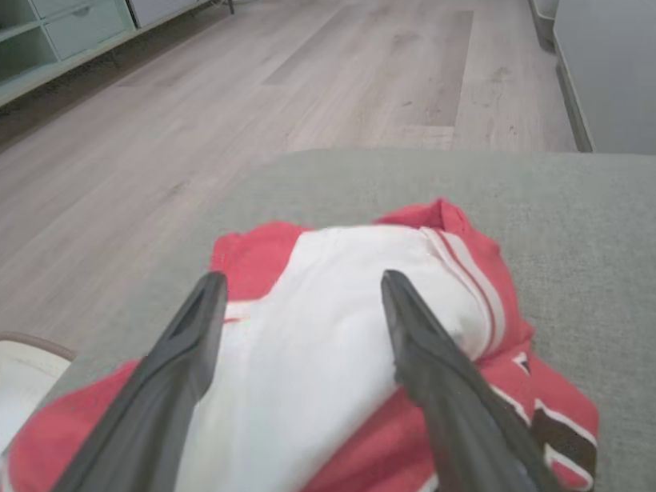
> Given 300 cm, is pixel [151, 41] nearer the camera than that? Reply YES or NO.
YES
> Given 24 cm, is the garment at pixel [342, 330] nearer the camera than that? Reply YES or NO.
YES
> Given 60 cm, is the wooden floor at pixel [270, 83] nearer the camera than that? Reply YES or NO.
NO
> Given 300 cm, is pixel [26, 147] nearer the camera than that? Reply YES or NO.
YES
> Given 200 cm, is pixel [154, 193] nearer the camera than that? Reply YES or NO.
YES
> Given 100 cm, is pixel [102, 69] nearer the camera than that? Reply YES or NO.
NO
